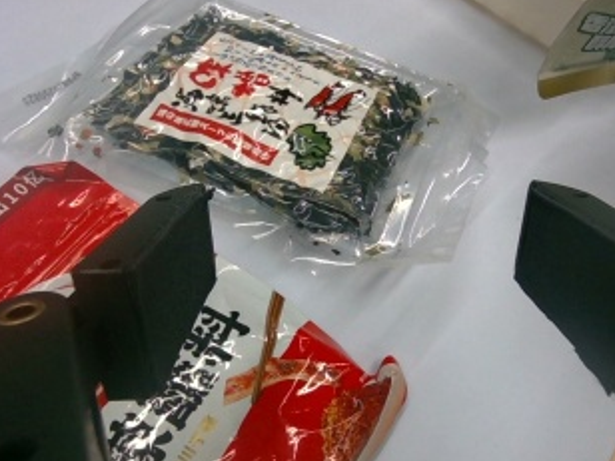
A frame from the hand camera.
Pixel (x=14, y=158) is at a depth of 25.1 cm.
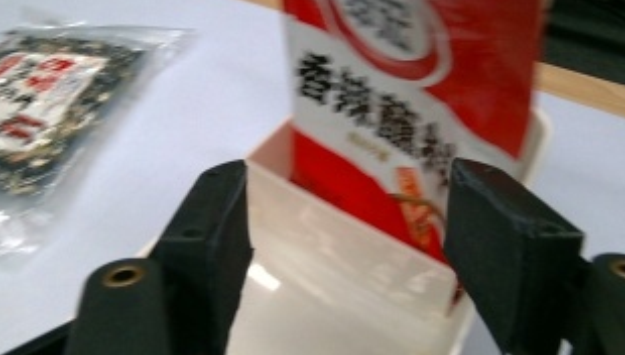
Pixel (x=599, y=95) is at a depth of 39.4 cm.
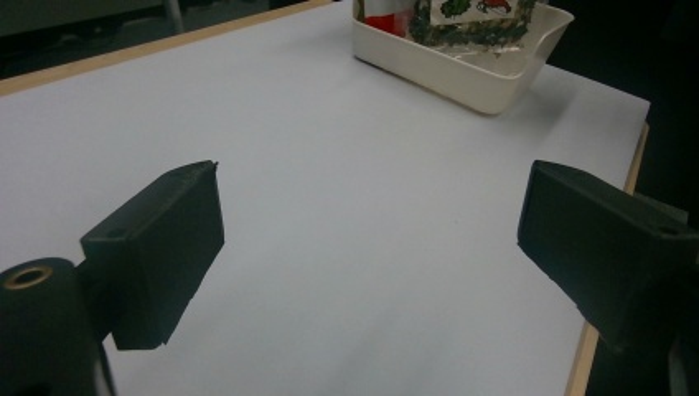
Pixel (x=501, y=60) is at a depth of 45.1 cm.
